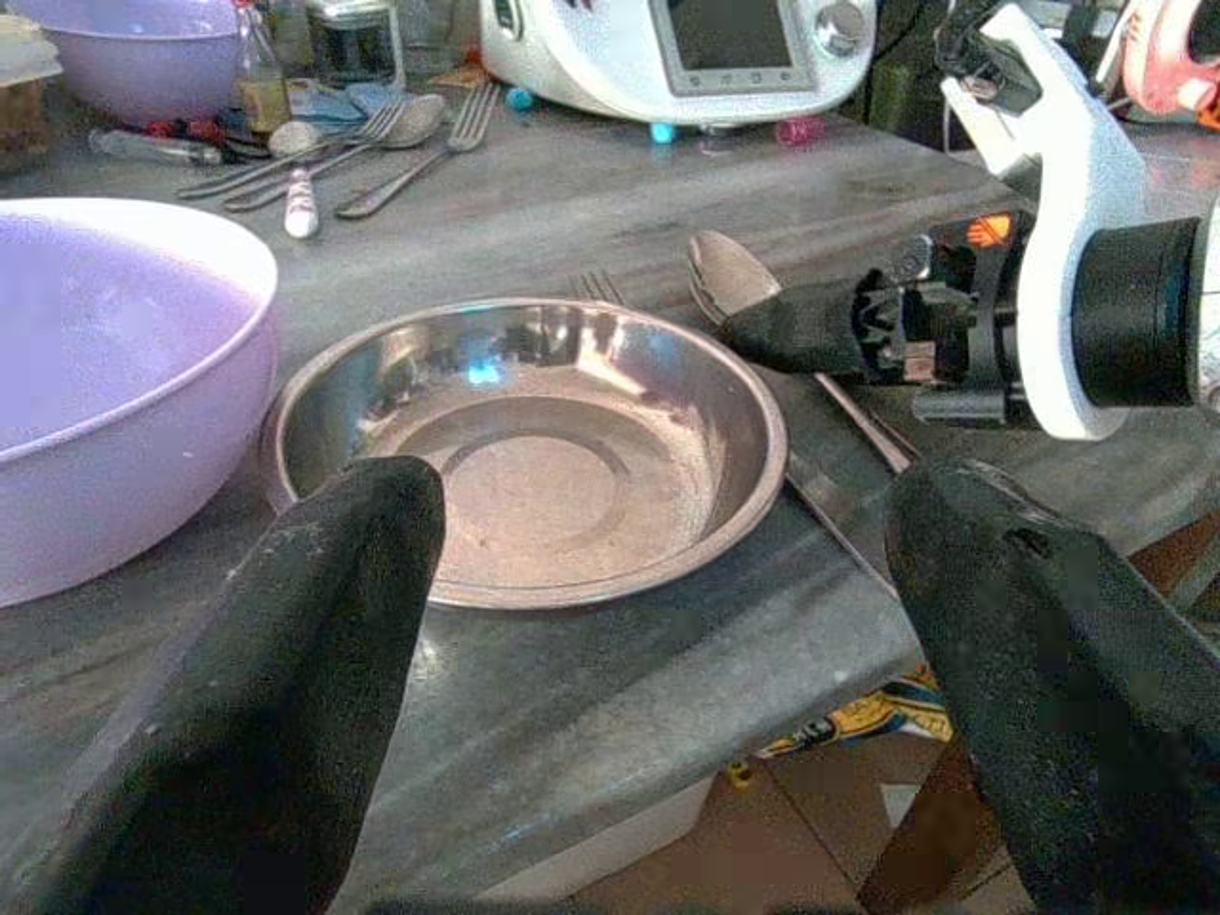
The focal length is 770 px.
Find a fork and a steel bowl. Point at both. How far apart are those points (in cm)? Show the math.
Fork: pixel (471, 122), depth ≈ 53.7 cm
Steel bowl: pixel (607, 448), depth ≈ 24.9 cm
Difference across the image ≈ 25.0 cm
Depth difference = 53.7 − 24.9 = 28.8 cm
Straight-line distance = √(difference across the image² + depth difference²) = √(25.0² + 28.8²) = 38.1 cm
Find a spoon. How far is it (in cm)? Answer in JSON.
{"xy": [422, 119], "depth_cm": 50.8}
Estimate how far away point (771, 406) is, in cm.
22.6
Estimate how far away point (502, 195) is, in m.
0.438
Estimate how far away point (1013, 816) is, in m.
0.073
